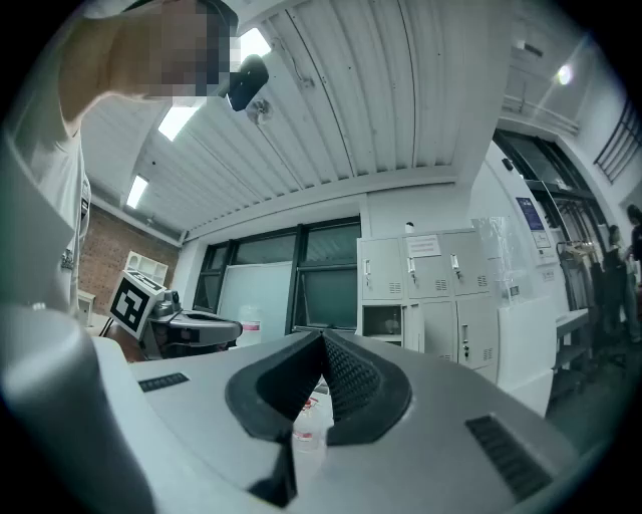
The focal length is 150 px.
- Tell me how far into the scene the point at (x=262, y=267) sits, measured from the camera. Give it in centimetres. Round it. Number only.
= 240
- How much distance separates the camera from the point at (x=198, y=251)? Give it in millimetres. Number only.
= 3016
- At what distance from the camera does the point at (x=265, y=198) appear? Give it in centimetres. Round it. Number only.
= 222
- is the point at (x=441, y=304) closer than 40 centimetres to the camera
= No
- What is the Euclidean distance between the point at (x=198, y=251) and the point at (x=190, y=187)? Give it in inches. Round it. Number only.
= 67
